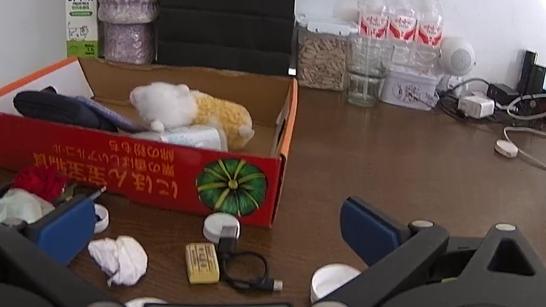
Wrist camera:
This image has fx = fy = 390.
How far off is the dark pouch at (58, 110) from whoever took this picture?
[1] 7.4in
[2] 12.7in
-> 2
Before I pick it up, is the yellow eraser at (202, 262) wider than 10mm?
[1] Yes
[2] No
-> 1
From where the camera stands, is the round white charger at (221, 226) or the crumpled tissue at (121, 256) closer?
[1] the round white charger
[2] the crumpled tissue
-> 2
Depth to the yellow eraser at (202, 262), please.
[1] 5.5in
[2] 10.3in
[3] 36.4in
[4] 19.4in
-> 2
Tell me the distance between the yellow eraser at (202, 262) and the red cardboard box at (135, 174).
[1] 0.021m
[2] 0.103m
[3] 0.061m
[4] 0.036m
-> 2
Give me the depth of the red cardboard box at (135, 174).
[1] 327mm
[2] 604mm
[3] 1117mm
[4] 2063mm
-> 1
